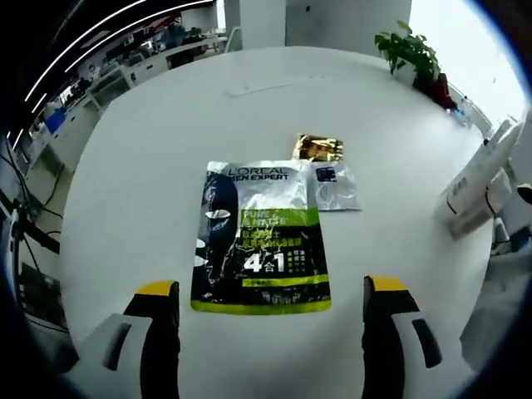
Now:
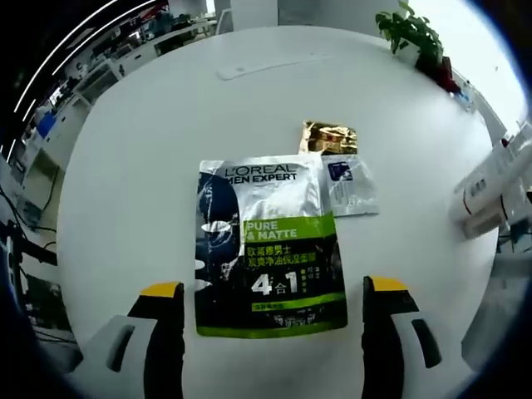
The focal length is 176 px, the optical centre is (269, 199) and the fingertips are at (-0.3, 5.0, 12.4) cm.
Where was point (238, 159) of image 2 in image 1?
[240, 162]
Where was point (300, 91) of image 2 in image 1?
[298, 108]
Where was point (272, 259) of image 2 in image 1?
[263, 242]
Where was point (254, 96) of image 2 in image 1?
[257, 112]
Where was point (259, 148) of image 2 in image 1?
[258, 154]
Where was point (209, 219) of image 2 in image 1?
[212, 207]
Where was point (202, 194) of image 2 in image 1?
[207, 188]
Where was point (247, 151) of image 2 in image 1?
[247, 157]
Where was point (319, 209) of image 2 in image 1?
[306, 204]
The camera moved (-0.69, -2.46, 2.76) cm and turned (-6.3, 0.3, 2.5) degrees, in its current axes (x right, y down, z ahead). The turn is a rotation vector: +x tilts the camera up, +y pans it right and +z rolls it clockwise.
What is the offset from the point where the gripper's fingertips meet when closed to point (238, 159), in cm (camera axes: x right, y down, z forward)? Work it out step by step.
Same point in image 1: (240, 162)
Lens distortion: small
With the camera's turn undone = (240, 162) rotated by (6.3, -0.3, -2.5) degrees = (236, 143)
Disparity in y = 143 - 159 = -16 px
Pixels from centre = 143 - 199 = -56 px
Depth = (focal length * move down - pixels from centre * move ahead) / disparity = (176 * (-2.46) - (-56) * 2.76) / (-16) = (-432.96 - (-154.56)) / (-16) = -278.4 / (-16) = 17.4 cm
Right of the camera: about -3.2 cm
Down from the camera: about -4.1 cm
From the fingertips = (right, down, depth) - fingertips = (-3.2, -4.1, 17.4) - (-0.3, 5.0, 12.4) = (-2.9, -9.1, 5.0) cm
If I closed now, would that point be between the fingertips? no
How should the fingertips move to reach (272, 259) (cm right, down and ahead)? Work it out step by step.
Same point in image 1: (263, 242)
Lens distortion: small
With the camera's turn undone = (263, 242) rotated by (6.3, -0.3, -2.5) degrees = (264, 222)
Disparity in y = 222 - 259 = -37 px
Pixels from centre = 222 - 199 = 23 px
Depth = (focal length * move down - pixels from centre * move ahead) / disparity = (176 * (-2.46) - 23 * 2.76) / (-37) = (-432.96 - 63.48) / (-37) = -496.44 / (-37) = 13.4 cm
Right of the camera: about 0.3 cm
Down from the camera: about 4.8 cm
From the fingertips = (right, down, depth) - fingertips = (0.3, 4.8, 13.4) - (-0.3, 5.0, 12.4) = (0.6, -0.2, 1.0) cm
If I closed now, would that point be between the fingertips? maybe
